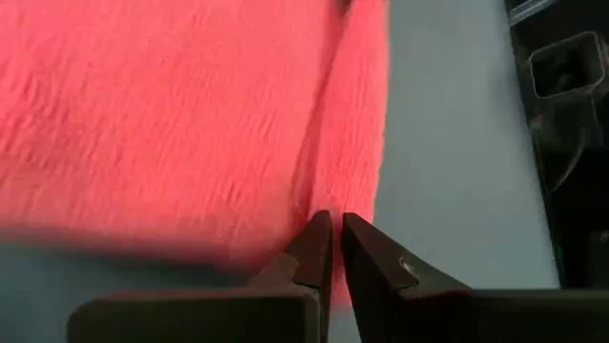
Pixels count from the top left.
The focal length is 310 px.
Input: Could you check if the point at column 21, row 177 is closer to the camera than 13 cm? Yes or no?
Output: Yes
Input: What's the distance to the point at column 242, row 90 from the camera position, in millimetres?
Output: That's 114 mm.
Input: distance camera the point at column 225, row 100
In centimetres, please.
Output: Roughly 11.1 cm from the viewpoint.
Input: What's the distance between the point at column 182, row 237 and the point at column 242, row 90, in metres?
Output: 0.056 m or so.
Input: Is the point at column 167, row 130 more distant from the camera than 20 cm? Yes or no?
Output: No
